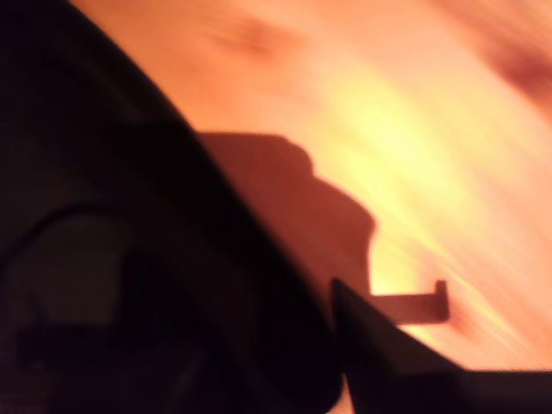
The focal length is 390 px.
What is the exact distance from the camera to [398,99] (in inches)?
8.36

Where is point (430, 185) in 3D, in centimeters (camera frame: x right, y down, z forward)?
(7.9, -1.2, 20.8)

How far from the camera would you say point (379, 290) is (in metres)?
0.196

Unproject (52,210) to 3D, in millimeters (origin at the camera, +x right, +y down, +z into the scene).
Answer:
(-107, 1, 185)

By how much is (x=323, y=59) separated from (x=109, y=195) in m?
0.129

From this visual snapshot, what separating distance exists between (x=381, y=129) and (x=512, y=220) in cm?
8.5

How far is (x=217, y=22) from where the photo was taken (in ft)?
0.677

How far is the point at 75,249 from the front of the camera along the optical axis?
18.5cm

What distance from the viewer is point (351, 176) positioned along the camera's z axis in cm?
20.3

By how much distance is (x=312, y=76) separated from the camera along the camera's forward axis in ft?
0.683

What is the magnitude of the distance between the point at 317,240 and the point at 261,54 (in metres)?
0.101

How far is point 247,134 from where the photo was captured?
199 millimetres

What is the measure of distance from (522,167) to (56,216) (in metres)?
0.240

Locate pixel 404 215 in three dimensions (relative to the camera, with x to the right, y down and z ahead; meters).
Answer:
(0.064, 0.004, 0.204)

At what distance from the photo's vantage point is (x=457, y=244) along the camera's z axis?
0.672ft

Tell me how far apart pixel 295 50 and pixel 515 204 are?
14.4 cm

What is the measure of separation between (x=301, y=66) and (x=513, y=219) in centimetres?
13.9

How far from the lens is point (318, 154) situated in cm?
20.2
